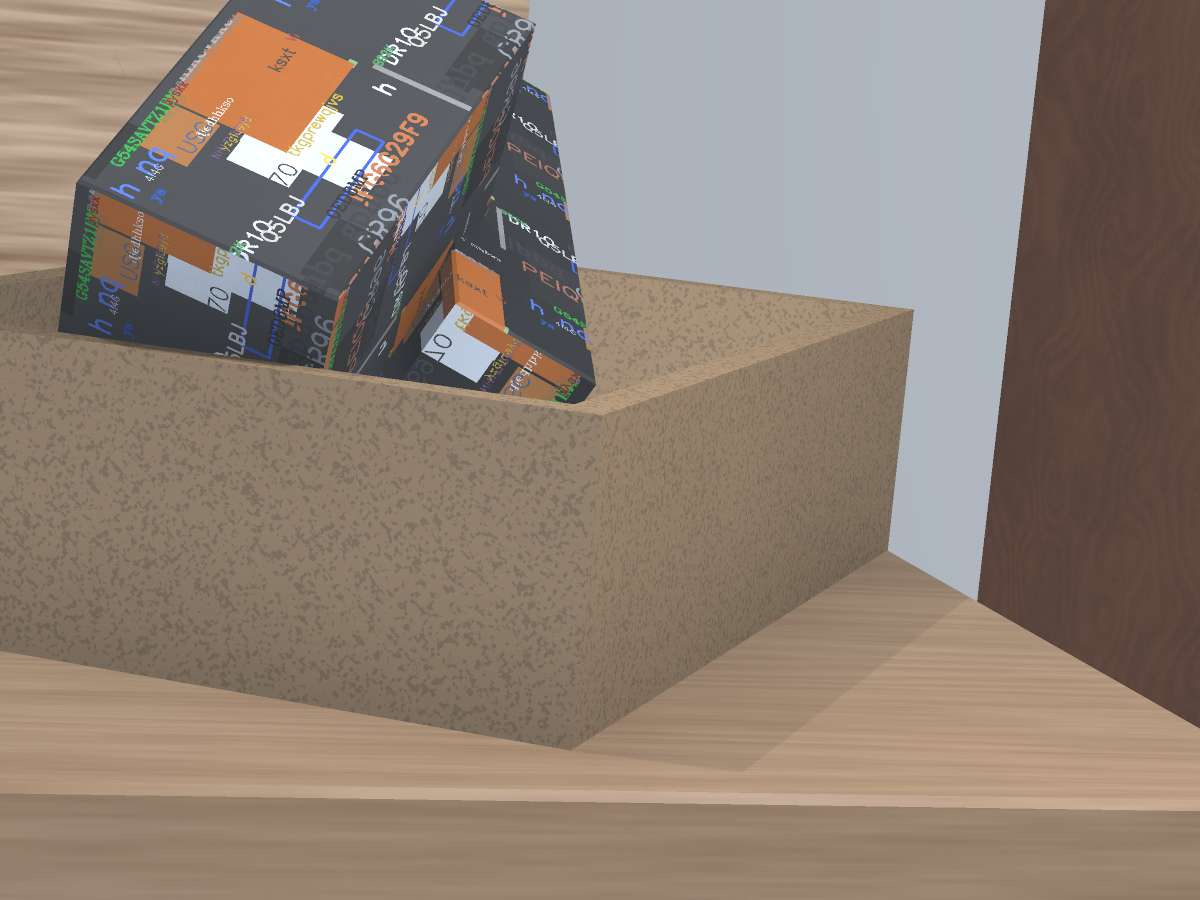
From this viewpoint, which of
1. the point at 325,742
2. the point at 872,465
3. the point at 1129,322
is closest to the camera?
the point at 325,742

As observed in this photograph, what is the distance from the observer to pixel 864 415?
0.930m

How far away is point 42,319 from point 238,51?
0.399 ft

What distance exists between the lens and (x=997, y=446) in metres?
1.456

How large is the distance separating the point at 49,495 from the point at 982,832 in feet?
0.743

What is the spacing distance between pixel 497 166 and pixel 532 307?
0.041 metres

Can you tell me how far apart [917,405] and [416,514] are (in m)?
4.179

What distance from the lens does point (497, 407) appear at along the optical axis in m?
0.699

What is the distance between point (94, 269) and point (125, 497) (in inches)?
2.11

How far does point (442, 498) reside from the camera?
2.314 ft

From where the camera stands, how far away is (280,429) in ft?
2.349

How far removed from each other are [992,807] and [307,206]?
8.10 inches

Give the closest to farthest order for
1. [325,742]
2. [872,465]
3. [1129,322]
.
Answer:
[325,742]
[872,465]
[1129,322]

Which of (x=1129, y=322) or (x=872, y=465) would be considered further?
(x=1129, y=322)

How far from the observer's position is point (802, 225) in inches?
195.79

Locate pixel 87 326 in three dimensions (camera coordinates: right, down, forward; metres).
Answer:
(-0.121, -0.029, 0.751)

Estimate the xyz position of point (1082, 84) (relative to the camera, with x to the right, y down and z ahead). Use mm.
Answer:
(210, -159, 1386)

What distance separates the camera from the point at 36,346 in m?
0.733

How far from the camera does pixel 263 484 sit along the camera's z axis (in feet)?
2.359

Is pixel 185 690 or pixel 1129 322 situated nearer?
pixel 185 690

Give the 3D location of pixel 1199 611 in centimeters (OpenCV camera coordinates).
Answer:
(23.7, 6.4, 125.9)

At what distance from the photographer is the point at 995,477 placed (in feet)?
4.778
